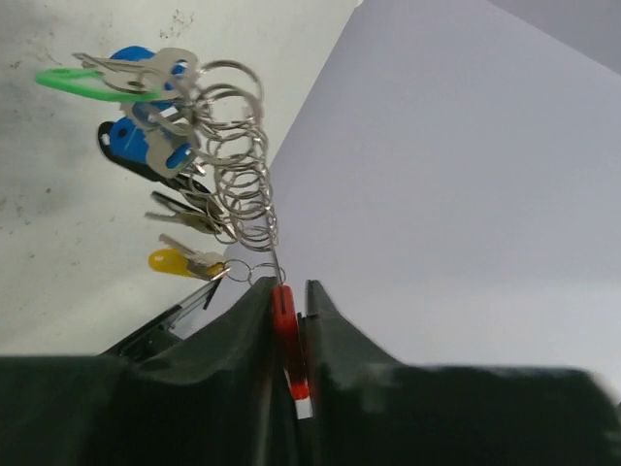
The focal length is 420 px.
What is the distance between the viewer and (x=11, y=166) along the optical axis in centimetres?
21.3

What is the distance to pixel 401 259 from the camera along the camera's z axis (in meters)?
0.872

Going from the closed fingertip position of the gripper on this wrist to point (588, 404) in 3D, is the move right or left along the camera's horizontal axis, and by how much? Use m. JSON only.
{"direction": "right", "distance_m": 0.028}

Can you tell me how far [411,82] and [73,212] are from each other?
71.7 cm

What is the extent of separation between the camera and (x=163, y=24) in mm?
271

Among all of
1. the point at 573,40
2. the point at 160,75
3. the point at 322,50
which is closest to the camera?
the point at 160,75

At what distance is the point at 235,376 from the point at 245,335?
0.021 metres

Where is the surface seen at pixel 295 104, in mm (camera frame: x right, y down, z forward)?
(-26, -223, 732)

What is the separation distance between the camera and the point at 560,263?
836 millimetres

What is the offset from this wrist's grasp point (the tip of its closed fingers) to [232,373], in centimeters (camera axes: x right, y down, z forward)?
(-0.6, 0.4, -8.1)

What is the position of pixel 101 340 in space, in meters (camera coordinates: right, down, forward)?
(-0.235, 0.121, 0.465)

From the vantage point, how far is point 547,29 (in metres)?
0.785

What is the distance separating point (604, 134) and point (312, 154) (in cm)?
56.2

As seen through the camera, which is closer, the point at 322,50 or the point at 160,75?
the point at 160,75

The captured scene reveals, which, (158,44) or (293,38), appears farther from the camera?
(293,38)

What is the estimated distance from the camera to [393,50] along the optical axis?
83.3 centimetres

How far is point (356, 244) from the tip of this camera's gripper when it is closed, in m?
0.738

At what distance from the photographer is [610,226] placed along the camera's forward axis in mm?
818

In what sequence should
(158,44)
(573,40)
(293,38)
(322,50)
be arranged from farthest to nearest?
(573,40)
(322,50)
(293,38)
(158,44)

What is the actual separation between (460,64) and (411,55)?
0.095 m

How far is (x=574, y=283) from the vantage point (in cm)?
83.7

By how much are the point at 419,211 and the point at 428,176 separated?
7.2 centimetres

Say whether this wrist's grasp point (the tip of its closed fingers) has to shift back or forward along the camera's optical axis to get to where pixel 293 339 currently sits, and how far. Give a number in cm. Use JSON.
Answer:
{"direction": "back", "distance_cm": 2.6}

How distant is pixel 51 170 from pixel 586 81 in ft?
2.980

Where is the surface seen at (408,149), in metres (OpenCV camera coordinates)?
(0.196, -0.166, 0.849)

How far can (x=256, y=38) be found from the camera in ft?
1.387

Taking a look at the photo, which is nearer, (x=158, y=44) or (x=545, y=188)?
(x=158, y=44)
